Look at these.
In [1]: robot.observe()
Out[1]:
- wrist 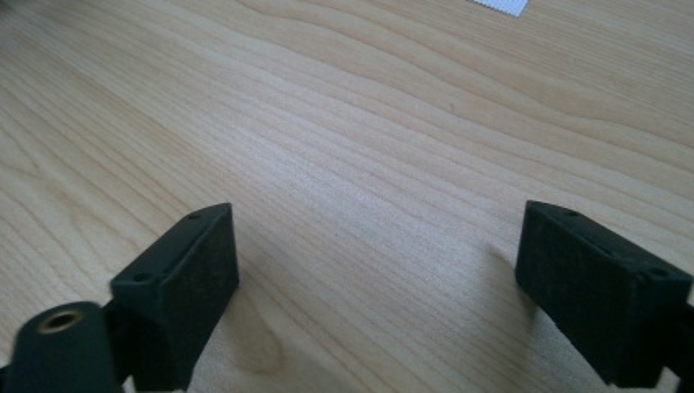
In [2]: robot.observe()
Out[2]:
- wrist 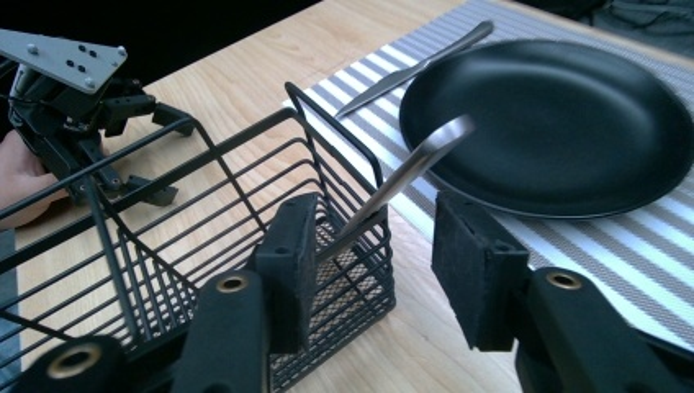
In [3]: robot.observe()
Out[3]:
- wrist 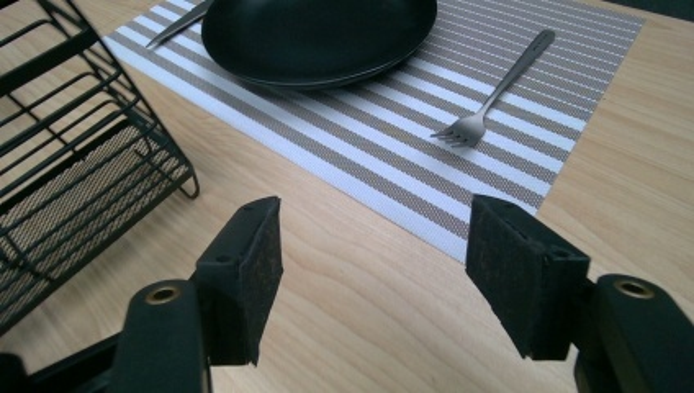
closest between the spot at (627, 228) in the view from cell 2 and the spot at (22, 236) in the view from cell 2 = The spot at (627, 228) in the view from cell 2.
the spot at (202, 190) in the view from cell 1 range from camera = 0.114m.
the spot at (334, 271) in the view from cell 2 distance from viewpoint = 0.252m.
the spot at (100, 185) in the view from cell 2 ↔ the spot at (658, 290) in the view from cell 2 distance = 0.398m.
